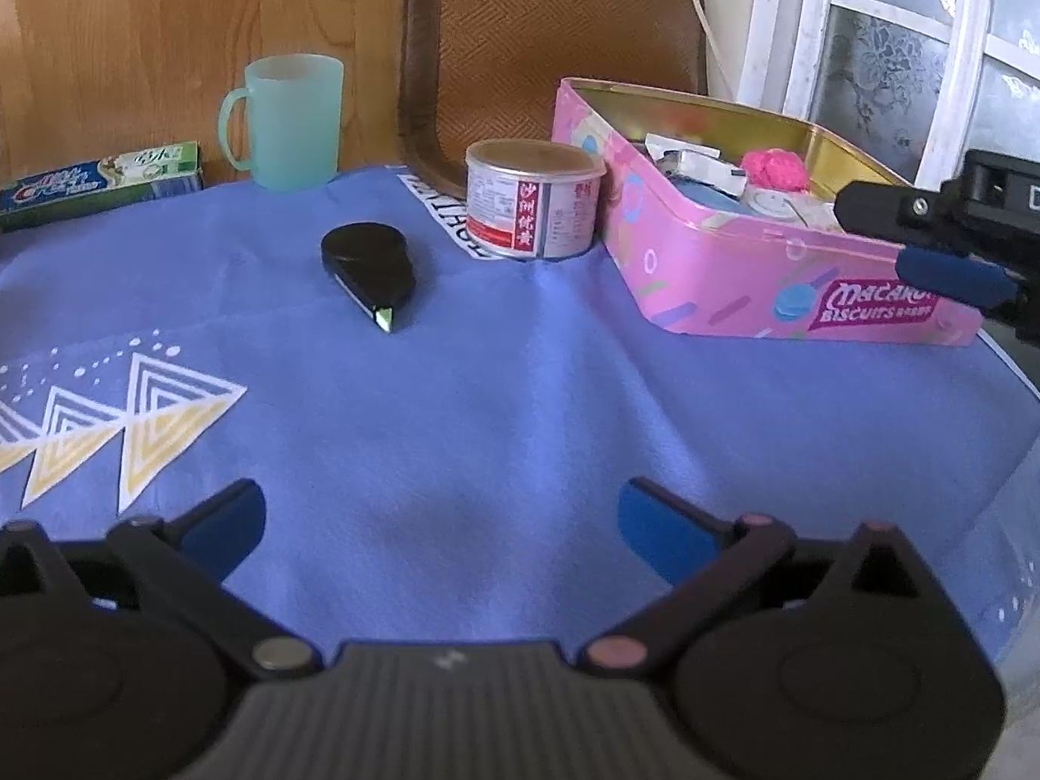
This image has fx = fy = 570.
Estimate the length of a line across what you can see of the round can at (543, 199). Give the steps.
Real span ≈ 7.8 cm
Opposite edges: (467, 197), (598, 202)
Span in pixels = √((598 − 467)² + (202 − 197)²) = 131 px
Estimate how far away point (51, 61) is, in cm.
36.5
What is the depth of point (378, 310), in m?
0.264
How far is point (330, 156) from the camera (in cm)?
44.2
